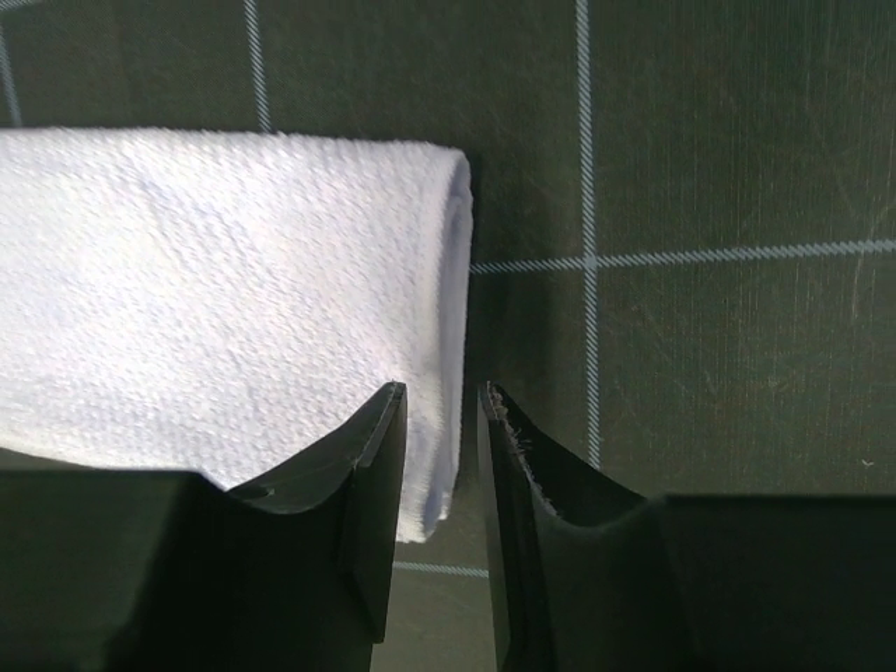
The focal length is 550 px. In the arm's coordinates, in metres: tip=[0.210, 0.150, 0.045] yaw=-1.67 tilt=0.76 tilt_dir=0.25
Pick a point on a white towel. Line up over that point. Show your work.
White towel: pixel (213, 293)
Going straight down, the gripper lands at: (455, 388)
Error right in the picture ≈ -0.085 m
Error up in the picture ≈ 0.026 m
Picture right, in the arm's axes = (cos(yaw), sin(yaw)) = (cos(-1.67), sin(-1.67)) = (-0.099, -0.995)
Picture up, in the arm's axes = (-sin(yaw), cos(yaw)) = (0.995, -0.099)
Move = error right × picture right + error up × picture up = -0.085 × (-0.099, -0.995) + 0.026 × (0.995, -0.099) = (0.034, 0.082) m
New position = tip + move = (0.210, 0.150) + (0.034, 0.082) = (0.244, 0.232) m
Length of the move = √(0.034² + 0.082²) = 0.089 m
Already lined up (within 0.02 m)? 0.089 ≥ 0.02, so no
